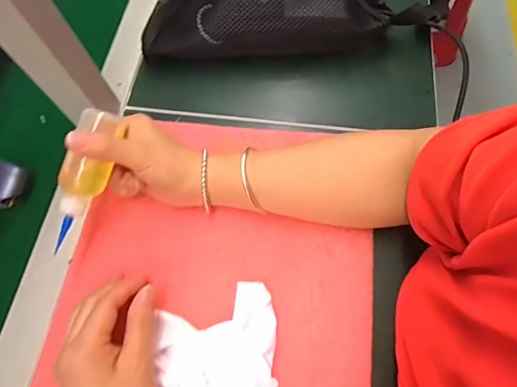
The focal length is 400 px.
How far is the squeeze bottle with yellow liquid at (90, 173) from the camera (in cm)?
32.9
